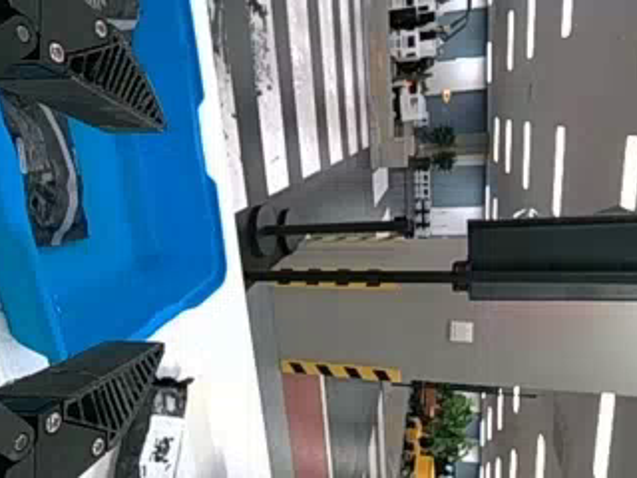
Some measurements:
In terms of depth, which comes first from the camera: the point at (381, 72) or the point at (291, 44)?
point at (291, 44)
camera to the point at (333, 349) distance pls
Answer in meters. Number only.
2.77
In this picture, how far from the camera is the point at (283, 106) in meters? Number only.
3.05
